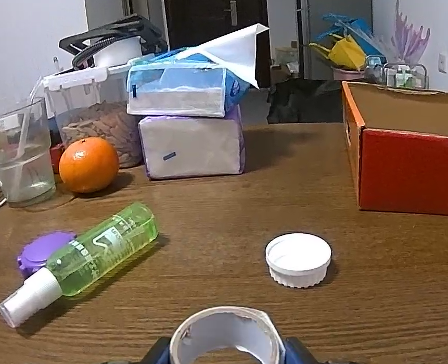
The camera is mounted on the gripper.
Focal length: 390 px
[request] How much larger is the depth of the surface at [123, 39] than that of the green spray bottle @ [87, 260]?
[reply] Depth difference is 7.3 inches.
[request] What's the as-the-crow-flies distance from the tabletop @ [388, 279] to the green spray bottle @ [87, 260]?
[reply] Roughly 7.7 inches.
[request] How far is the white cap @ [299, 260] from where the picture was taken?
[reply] Its depth is about 9.1 inches.
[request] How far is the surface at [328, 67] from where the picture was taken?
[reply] Approximately 108.3 inches.
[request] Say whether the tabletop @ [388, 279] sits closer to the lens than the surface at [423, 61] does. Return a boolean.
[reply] True
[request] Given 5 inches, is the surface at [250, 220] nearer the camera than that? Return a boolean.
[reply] False
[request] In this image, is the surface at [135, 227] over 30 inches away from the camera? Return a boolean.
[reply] False
